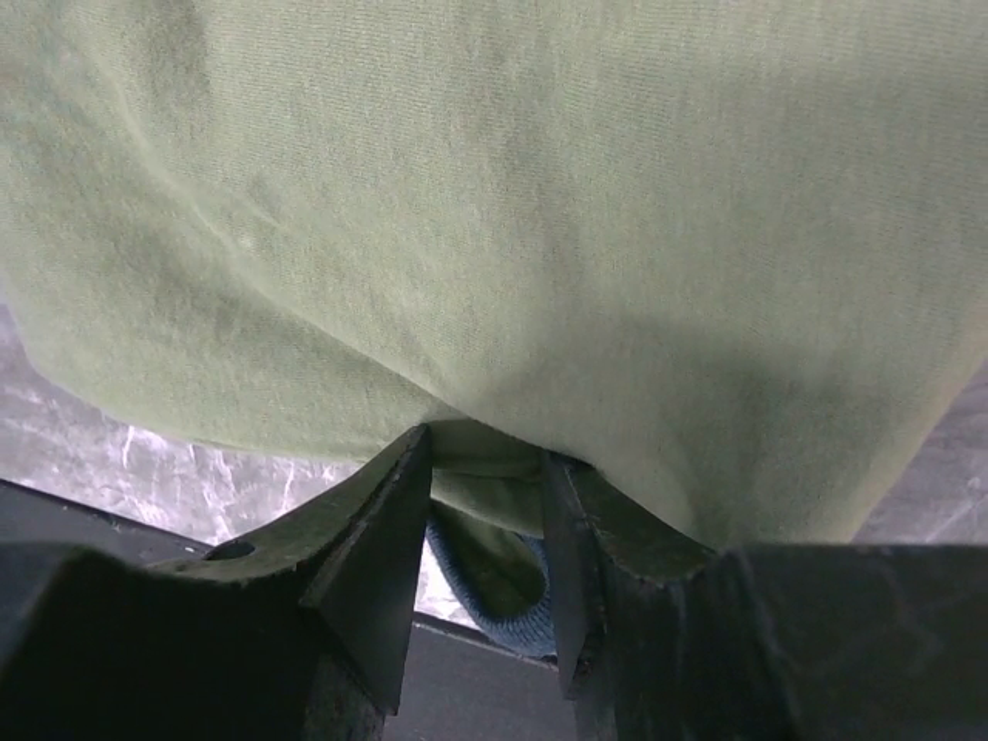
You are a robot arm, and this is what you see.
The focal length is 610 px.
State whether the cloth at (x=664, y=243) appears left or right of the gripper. Right
